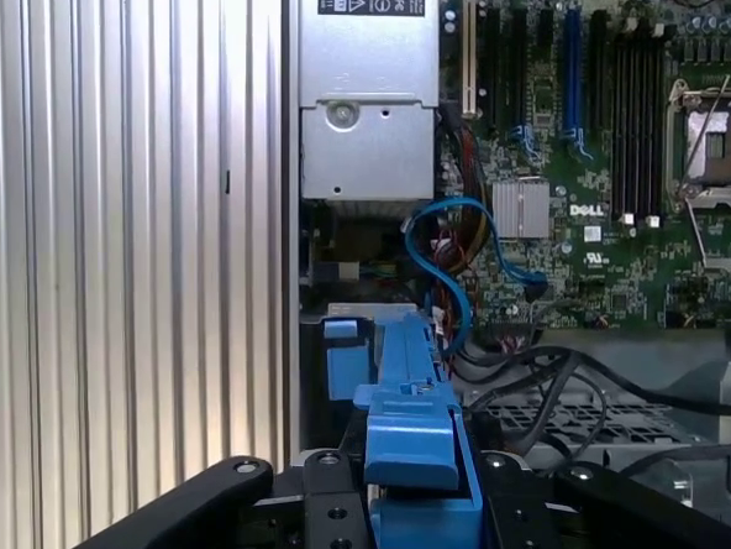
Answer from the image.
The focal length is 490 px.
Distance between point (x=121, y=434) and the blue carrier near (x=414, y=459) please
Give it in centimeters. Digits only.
36
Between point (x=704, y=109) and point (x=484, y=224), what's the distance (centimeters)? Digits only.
22
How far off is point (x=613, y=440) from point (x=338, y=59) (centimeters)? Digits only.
28
